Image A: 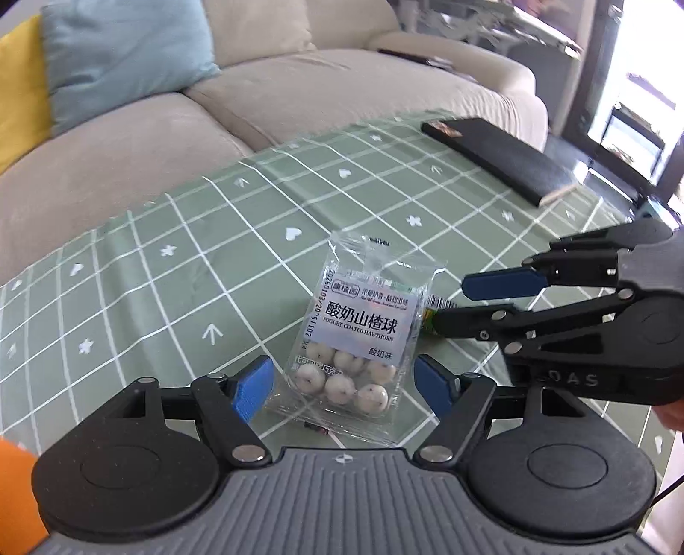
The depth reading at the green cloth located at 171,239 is 24.3 cm.
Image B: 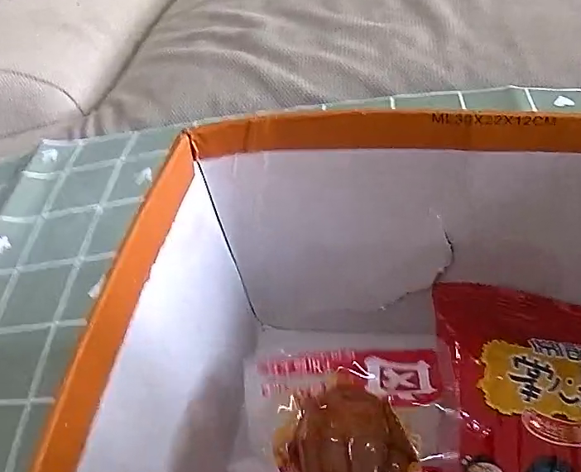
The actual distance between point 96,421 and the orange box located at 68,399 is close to 1.3 cm.
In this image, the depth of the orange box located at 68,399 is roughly 13.4 cm.
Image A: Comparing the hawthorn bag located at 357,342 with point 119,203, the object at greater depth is point 119,203.
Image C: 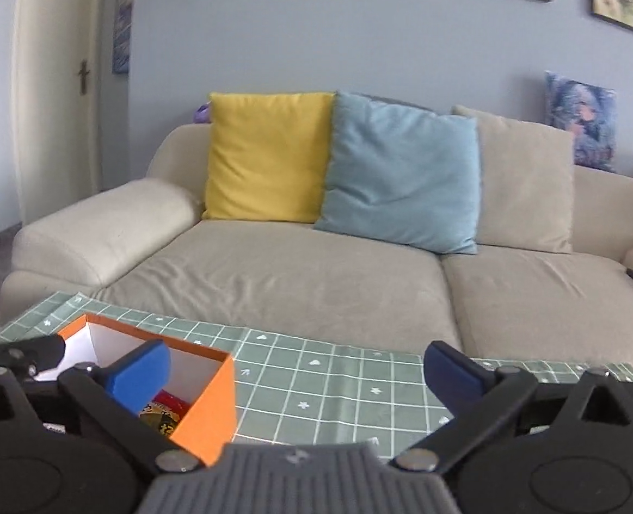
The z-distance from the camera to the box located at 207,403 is 35.2 cm.
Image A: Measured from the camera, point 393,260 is 23.5 cm away.
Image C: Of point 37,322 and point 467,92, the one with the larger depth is point 467,92.
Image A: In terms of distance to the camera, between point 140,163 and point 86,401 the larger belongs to point 140,163.
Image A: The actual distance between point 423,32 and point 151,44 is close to 121.0 cm.
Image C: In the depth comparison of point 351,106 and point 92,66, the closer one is point 351,106.
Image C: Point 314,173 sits 114.6 cm from the camera.
